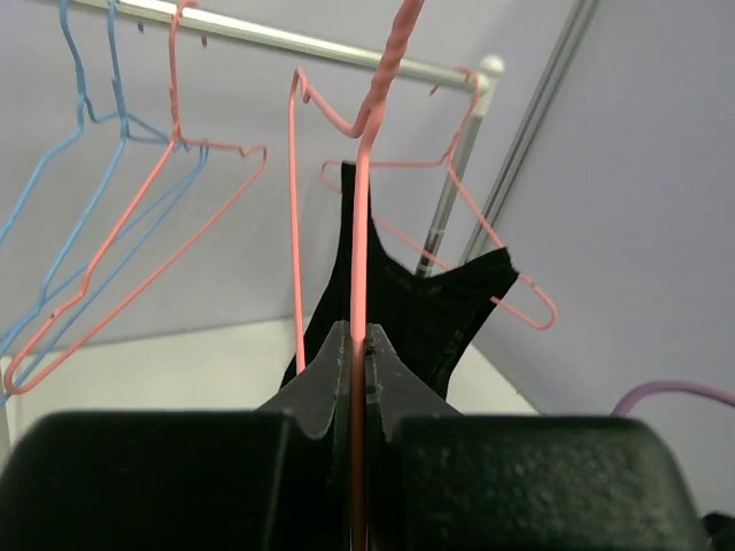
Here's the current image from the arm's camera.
Question: If you stretched a string from point column 697, row 61 straight to point column 651, row 257, how long would it be? Tell me briefly.
Answer: Around 29.7cm.

Question: What distance is point column 667, row 202 from the camera at? Tell me briefly.
Answer: Approximately 70.2cm.

Question: Is the camera more than 100cm away from point column 120, row 343? Return a boolean.
Answer: false

Question: Depth reading at point column 291, row 387? Tell me briefly.
Answer: Estimated at 9.3cm.

Question: Point column 523, row 289 farther than point column 555, row 426 by? Tell me briefly.
Answer: About 91.0cm further away.

